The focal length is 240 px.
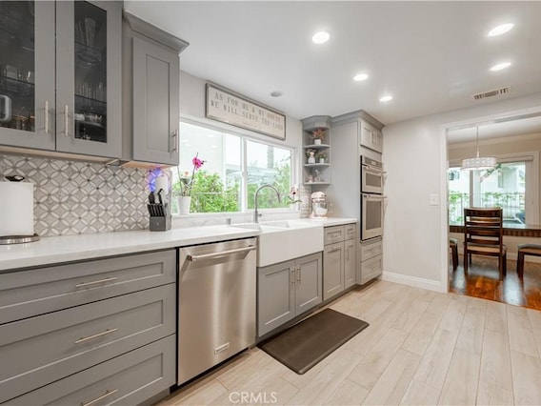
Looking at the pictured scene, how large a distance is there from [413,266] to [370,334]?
172 centimetres

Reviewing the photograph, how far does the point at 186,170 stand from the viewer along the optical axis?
7.39 ft

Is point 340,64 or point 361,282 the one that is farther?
point 361,282

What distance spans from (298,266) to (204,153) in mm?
1450

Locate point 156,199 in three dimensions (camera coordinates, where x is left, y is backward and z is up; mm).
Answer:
(909, -1890, 27)

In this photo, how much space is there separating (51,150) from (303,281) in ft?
7.00

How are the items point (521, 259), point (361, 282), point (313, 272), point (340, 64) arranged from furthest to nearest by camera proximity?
point (521, 259) → point (361, 282) → point (313, 272) → point (340, 64)

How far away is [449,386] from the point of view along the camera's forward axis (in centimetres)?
161

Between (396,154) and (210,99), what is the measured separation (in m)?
2.81

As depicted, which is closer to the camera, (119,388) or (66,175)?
(119,388)

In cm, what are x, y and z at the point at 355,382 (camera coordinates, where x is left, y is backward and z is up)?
(-55, -162, -117)

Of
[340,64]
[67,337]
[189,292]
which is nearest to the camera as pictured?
[67,337]

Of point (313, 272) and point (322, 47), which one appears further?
point (313, 272)

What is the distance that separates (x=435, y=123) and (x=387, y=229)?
62.1 inches

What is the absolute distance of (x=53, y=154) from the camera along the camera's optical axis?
1371mm

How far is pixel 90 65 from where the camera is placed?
4.49ft

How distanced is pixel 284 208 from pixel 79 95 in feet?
8.12

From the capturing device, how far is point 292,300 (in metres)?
2.25

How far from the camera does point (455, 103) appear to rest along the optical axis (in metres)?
3.01

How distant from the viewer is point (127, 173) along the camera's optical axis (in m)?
1.83

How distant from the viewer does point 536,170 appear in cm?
498

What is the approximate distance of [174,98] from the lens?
1.74 meters

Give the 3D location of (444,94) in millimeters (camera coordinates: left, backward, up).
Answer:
(-1898, -2768, 1187)
